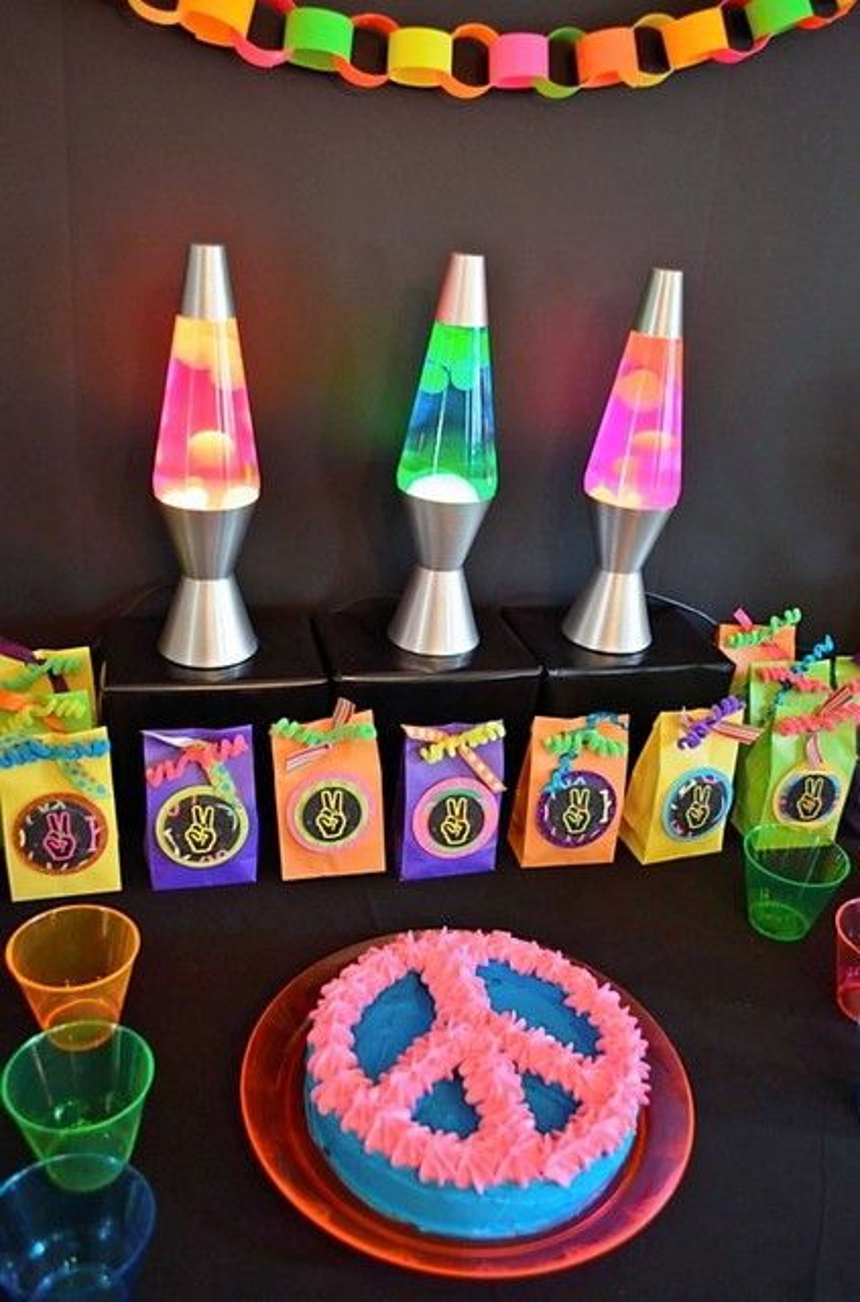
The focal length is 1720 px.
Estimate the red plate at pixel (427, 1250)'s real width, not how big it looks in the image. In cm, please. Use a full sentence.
The red plate at pixel (427, 1250) has a width of 31 cm.
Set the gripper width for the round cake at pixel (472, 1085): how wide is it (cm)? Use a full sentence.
The width of the round cake at pixel (472, 1085) is 24 cm.
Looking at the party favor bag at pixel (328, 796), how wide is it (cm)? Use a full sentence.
A grasp on the party favor bag at pixel (328, 796) requires a jaw opening of about 9 cm.
